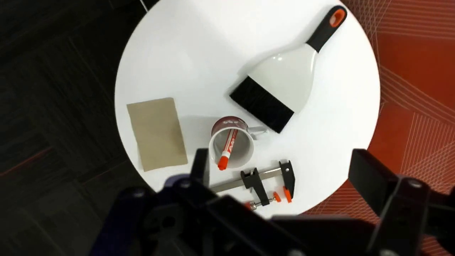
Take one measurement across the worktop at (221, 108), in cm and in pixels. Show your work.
Actual size: about 60.7 cm
Opposite edges: (114, 108), (378, 108)
Size in pixels = 378 - 114 = 264 px
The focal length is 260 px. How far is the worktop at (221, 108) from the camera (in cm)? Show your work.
Depth = focal length * actual size / size in pixels = 260 * 60.7 / 264 = 59.8 cm
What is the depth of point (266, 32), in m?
0.549
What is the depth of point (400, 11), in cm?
76.1
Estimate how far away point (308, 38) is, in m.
0.556
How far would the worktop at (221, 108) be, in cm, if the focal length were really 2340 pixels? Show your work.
Depth = focal length * actual size / size in pixels = 2340 * 60.7 / 264 = 538.0 cm
